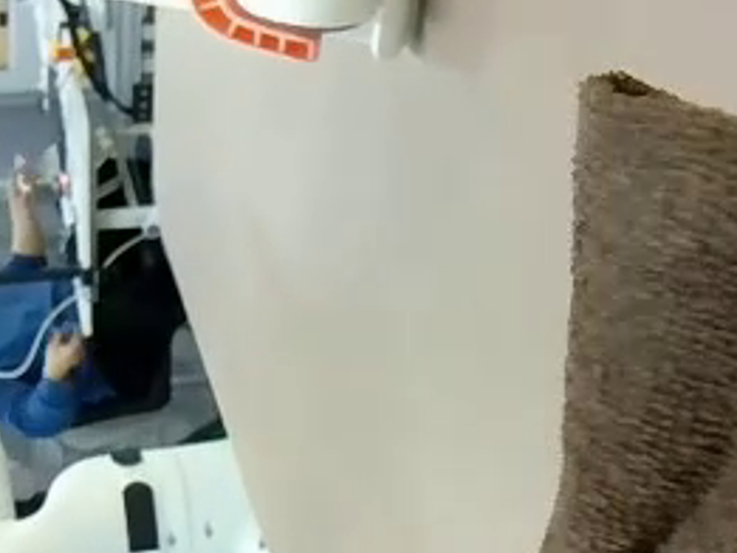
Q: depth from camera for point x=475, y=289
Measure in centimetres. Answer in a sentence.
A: Point x=475, y=289 sits 30.4 centimetres from the camera.
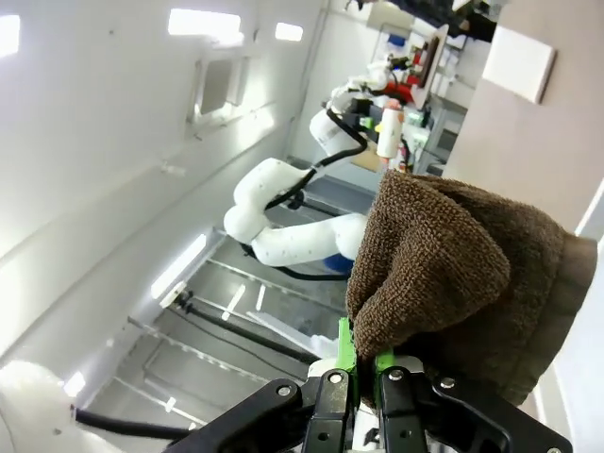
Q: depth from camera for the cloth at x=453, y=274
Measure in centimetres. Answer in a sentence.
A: The cloth at x=453, y=274 sits 9.4 centimetres from the camera.
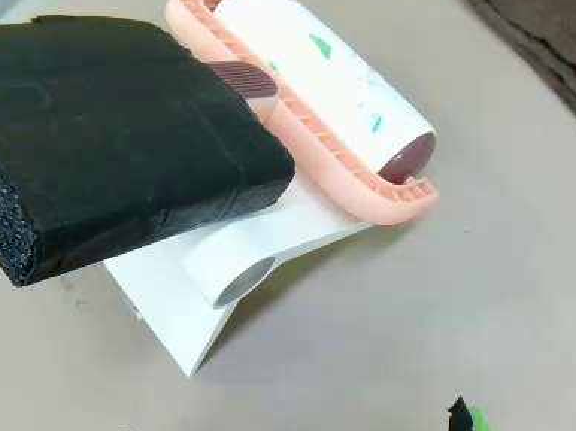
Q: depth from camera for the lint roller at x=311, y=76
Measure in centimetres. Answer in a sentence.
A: The lint roller at x=311, y=76 sits 19.6 centimetres from the camera.
